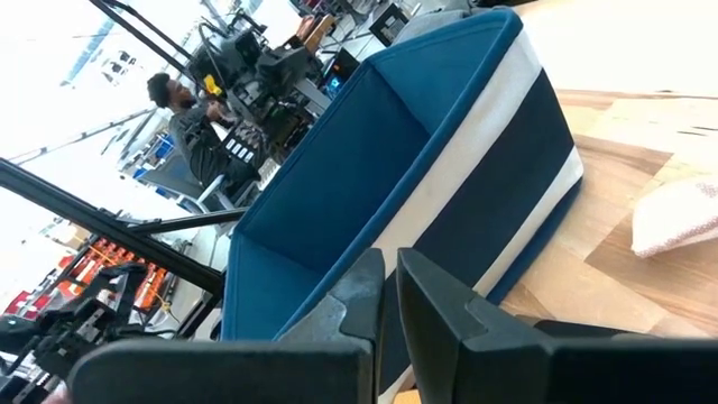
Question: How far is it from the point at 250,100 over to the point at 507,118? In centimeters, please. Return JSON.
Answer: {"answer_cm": 43.6}

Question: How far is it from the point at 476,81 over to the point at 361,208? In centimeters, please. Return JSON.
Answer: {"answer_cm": 26.1}

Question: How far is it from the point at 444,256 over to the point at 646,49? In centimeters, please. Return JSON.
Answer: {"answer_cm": 24.8}

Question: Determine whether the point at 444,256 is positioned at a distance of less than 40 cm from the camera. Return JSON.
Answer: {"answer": true}

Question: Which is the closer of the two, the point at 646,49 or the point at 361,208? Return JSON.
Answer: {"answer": "point at 646,49"}

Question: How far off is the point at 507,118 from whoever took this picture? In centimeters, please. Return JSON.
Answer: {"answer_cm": 21.4}

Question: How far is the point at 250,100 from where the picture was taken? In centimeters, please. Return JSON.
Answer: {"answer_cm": 55.5}

